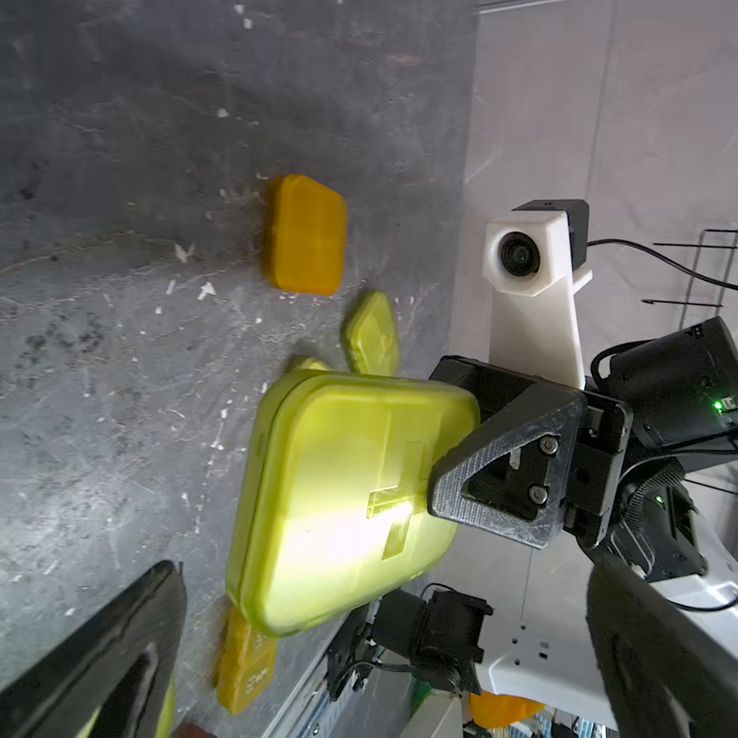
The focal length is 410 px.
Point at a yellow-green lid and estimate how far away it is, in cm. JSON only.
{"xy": [339, 534], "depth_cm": 11.8}
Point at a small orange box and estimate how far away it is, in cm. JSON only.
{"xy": [307, 224], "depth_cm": 27.2}
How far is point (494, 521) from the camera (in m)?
0.162
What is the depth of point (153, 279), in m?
0.200
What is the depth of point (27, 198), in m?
0.151
